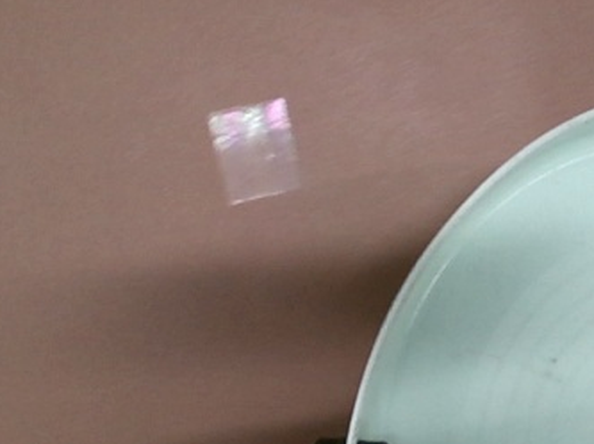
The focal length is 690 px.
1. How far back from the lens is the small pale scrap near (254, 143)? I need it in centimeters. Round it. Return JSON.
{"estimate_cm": 21}
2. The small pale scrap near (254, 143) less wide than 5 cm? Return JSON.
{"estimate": true}
